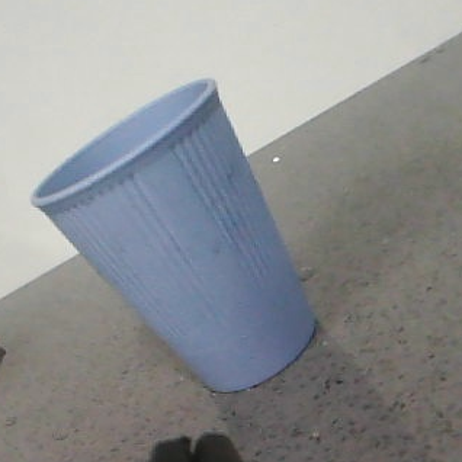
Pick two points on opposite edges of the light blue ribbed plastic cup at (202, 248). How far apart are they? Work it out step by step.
Real span ≈ 12.4 cm
Opposite edges: (112, 128), (288, 363)
Span in the image = √((288 - 112)² + (363 - 128)²) = 294 px
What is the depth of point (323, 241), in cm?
36.1
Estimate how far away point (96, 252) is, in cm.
25.5
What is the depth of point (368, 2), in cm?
51.7
